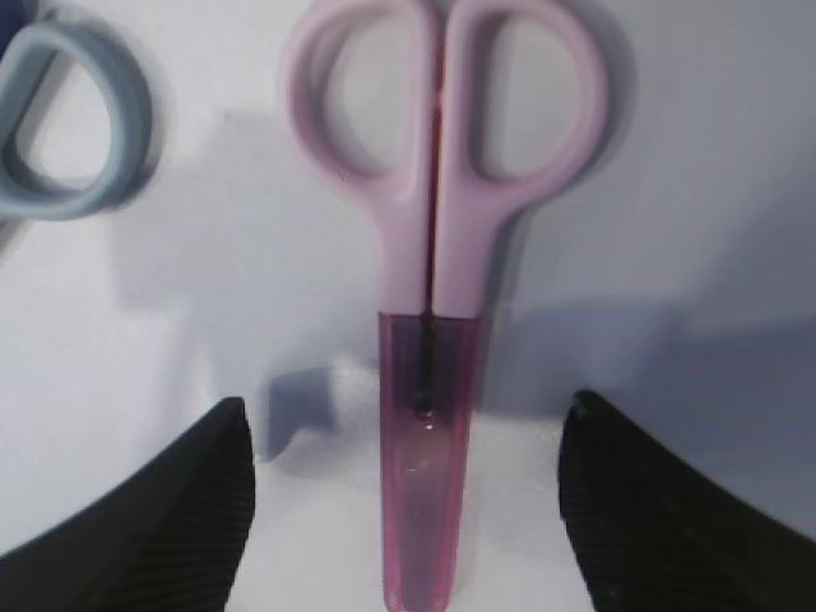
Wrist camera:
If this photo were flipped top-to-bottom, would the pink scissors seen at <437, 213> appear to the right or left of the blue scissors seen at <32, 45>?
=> right
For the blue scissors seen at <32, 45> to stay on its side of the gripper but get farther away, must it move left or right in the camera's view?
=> left
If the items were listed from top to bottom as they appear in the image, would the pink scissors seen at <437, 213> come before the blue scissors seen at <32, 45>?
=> no
